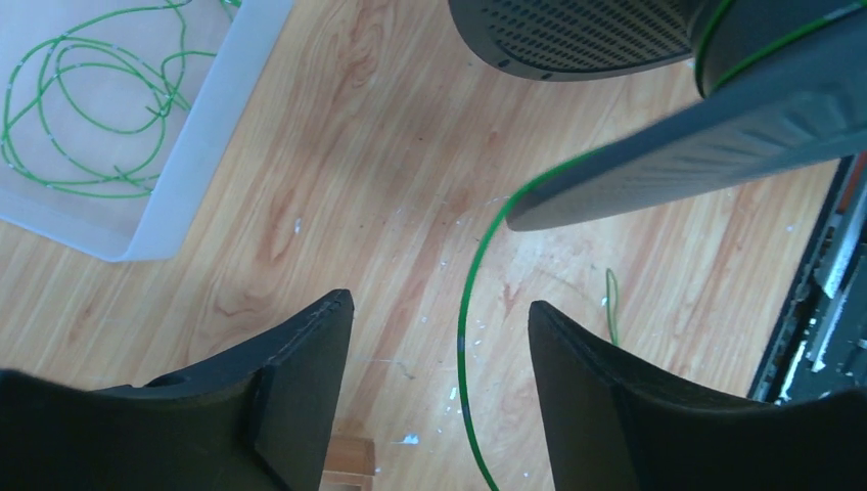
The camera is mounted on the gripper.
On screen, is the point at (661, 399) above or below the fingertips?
below
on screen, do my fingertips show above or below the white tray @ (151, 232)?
below
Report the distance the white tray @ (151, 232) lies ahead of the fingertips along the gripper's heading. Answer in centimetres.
7.3 cm
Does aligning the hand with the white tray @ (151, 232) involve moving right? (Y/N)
N
